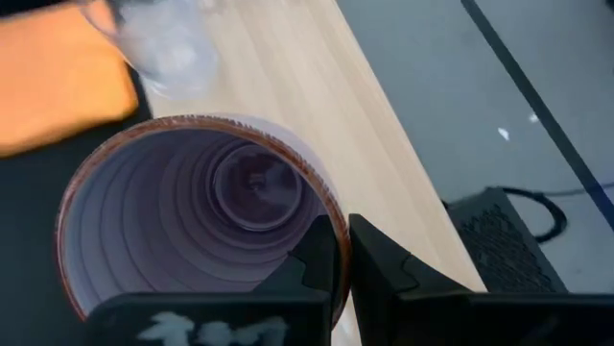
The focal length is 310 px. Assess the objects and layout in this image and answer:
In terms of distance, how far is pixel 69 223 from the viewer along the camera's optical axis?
0.329ft

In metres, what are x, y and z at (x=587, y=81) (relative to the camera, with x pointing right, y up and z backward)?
(1.277, 0.428, -1.410)

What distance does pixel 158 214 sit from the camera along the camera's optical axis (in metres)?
0.132

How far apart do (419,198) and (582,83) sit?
169.2 cm

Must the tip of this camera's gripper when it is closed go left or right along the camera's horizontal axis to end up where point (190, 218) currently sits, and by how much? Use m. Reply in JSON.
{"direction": "left", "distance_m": 0.064}

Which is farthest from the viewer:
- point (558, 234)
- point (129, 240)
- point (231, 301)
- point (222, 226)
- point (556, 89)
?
point (556, 89)

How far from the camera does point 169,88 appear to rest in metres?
0.263

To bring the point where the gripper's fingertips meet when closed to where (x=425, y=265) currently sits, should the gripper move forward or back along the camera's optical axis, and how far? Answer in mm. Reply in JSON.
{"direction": "back", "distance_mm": 41}

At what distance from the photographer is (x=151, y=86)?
0.875ft

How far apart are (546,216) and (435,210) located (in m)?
1.181

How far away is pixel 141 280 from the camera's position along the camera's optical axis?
0.404ft

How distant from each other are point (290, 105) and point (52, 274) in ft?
1.130

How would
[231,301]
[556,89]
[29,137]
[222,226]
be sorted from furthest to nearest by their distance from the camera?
[556,89] → [29,137] → [222,226] → [231,301]

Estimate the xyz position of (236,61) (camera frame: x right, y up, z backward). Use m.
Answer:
(-0.065, 0.101, -0.278)

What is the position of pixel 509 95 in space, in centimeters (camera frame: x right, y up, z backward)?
(89.4, 35.1, -137.0)

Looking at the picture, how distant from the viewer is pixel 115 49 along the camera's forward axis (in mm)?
421

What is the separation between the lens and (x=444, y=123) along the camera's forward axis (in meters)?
1.322

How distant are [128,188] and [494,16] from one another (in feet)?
6.041

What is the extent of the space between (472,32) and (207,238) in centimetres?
169.5

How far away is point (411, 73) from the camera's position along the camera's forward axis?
1.380 m

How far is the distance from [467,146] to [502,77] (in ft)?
1.296

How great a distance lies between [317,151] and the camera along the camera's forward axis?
261 millimetres

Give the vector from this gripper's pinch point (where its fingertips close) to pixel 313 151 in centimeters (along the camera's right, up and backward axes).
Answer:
(-0.7, 3.8, -15.1)

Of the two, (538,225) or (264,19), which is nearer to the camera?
(264,19)

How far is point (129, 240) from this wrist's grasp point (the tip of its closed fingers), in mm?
83

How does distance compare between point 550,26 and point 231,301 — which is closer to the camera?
point 231,301

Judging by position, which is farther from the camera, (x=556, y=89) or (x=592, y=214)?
(x=556, y=89)
